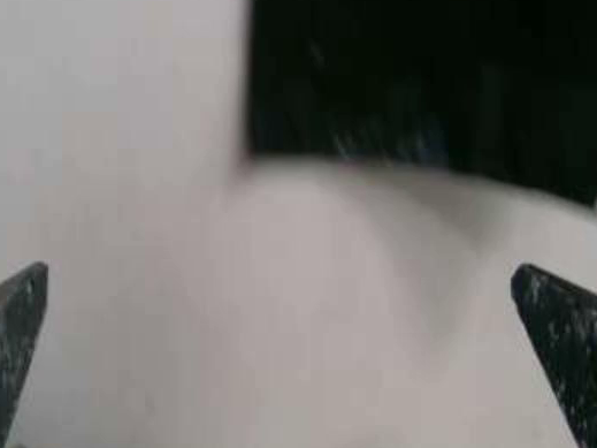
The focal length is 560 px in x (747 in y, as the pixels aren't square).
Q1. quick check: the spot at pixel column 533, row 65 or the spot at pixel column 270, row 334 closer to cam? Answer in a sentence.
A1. The spot at pixel column 533, row 65 is in front.

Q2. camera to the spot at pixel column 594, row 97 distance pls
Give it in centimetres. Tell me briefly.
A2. 46.3 centimetres.

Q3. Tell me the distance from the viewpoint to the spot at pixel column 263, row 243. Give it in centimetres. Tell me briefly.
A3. Estimated at 52.5 centimetres.

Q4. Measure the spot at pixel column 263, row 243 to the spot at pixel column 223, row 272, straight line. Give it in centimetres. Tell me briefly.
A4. Close to 4.4 centimetres.

